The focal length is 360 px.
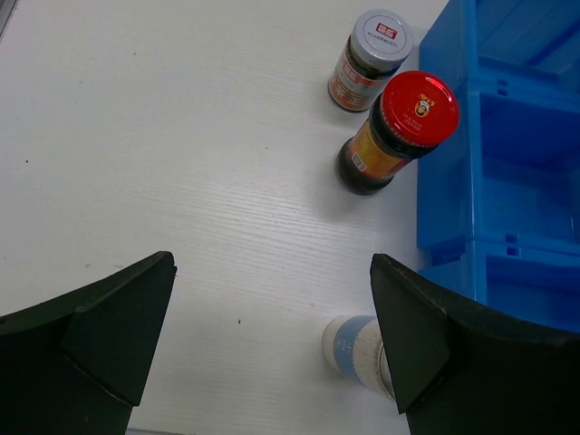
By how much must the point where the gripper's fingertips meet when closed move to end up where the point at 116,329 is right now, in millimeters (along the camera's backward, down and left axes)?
(48, 14, 43)

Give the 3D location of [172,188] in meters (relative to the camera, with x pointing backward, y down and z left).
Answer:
(-0.371, -0.033, 0.115)

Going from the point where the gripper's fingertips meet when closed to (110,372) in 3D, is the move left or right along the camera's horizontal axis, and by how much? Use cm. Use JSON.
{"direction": "left", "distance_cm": 4.3}

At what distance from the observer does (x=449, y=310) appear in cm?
8.5

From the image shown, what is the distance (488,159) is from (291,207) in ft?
0.843

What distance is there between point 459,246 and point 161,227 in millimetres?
284

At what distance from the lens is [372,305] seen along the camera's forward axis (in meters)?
0.375

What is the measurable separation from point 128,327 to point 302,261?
0.900 ft

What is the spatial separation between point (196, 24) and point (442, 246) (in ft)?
1.235

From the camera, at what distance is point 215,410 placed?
32.9cm

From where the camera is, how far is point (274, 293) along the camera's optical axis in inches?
14.26

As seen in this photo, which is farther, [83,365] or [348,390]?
[348,390]

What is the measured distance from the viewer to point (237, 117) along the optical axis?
40.2 centimetres

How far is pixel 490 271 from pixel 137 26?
0.469 meters

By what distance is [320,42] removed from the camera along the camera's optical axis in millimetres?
443

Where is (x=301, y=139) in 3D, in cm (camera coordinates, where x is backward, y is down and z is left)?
(-40.8, -9.4, -2.1)

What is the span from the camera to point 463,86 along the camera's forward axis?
1.087 feet

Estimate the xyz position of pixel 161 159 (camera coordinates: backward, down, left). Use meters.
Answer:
(-0.377, -0.065, 0.129)

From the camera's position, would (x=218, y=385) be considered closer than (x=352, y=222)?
Yes

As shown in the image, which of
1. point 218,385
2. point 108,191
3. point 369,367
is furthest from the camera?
point 108,191

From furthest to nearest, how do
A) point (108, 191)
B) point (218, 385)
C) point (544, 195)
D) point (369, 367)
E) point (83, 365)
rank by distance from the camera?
point (544, 195)
point (108, 191)
point (218, 385)
point (369, 367)
point (83, 365)

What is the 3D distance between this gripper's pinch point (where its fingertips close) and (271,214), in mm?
234

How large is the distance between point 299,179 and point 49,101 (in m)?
0.280

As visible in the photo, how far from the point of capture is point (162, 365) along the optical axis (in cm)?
33.1

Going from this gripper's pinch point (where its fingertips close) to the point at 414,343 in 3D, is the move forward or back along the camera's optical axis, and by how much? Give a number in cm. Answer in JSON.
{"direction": "back", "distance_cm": 5.0}

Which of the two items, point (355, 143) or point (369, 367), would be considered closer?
point (369, 367)

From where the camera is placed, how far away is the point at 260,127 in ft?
1.323
